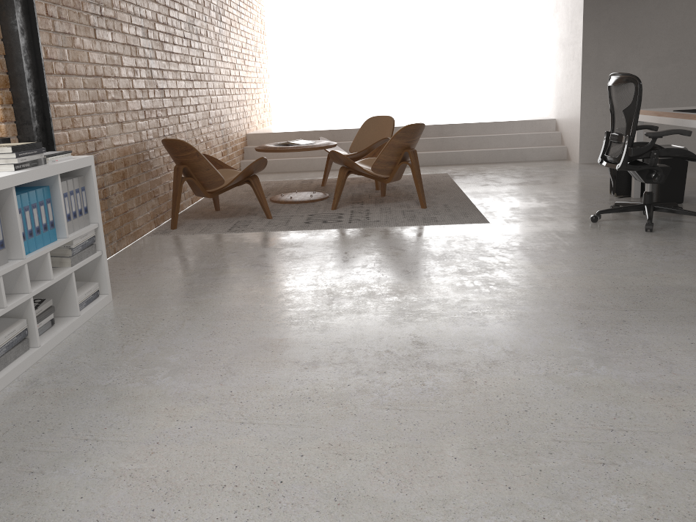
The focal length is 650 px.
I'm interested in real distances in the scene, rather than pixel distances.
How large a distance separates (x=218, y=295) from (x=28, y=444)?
5.09ft

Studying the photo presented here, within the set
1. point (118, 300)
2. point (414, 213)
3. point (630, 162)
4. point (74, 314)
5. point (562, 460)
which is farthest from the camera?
point (414, 213)

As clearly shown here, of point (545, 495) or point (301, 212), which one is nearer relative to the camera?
point (545, 495)

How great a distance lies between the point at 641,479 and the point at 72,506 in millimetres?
1541

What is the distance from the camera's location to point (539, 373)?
2.45 meters

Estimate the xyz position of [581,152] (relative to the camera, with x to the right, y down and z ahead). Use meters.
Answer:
(2.95, -1.37, 8.18)

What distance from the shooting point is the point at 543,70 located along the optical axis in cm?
967

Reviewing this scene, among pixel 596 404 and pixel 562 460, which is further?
pixel 596 404

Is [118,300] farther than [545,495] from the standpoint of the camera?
Yes

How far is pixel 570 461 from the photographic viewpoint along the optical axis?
189cm

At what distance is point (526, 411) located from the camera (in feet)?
7.13

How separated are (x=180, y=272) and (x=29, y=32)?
1595 mm

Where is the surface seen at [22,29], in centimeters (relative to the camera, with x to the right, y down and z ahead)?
(-171, -122, 334)

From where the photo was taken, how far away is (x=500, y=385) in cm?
237

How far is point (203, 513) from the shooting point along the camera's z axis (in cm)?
173

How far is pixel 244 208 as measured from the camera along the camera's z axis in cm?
621

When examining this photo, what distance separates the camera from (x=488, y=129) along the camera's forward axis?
30.3ft

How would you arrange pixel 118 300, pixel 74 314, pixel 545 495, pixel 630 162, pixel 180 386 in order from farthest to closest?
1. pixel 630 162
2. pixel 118 300
3. pixel 74 314
4. pixel 180 386
5. pixel 545 495

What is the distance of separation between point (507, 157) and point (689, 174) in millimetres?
2424

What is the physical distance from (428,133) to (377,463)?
784cm

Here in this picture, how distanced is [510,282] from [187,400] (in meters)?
1.92

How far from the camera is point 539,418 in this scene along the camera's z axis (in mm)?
2128

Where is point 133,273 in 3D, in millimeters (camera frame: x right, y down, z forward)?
(-1365, 76, 4111)
